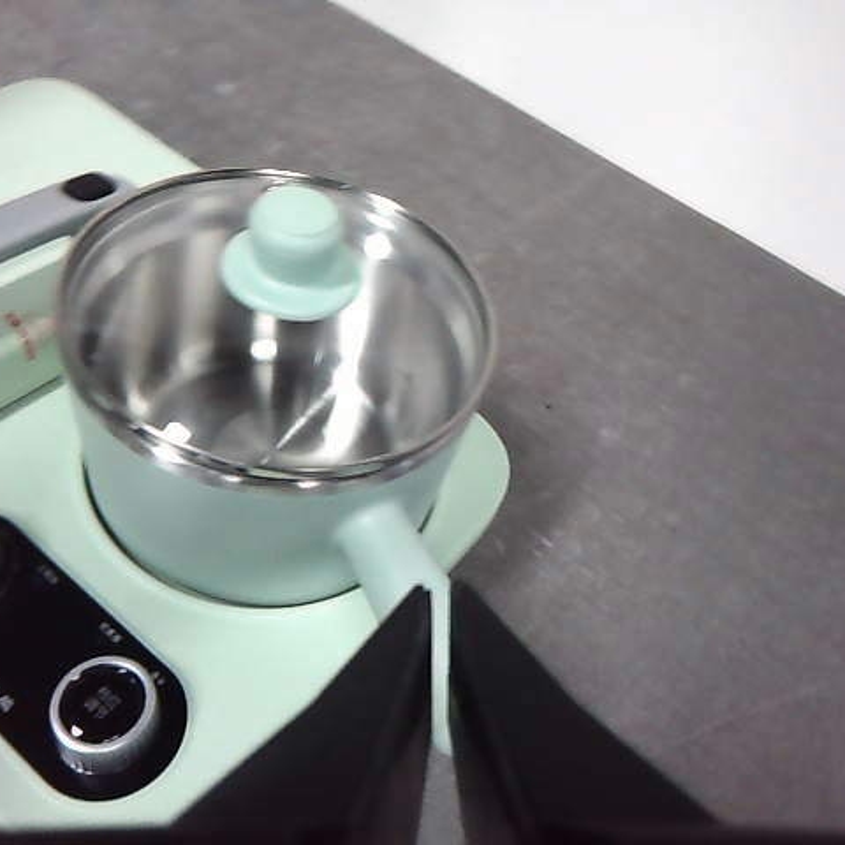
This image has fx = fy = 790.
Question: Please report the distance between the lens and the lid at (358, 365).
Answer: 34.0 cm

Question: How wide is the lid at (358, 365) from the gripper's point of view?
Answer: 15.4 cm

